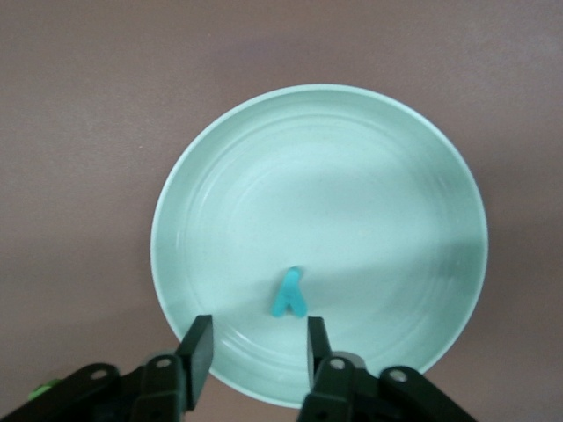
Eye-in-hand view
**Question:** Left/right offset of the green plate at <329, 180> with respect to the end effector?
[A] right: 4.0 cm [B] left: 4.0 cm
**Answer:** A

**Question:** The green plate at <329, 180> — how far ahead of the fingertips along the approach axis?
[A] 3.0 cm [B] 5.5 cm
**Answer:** B

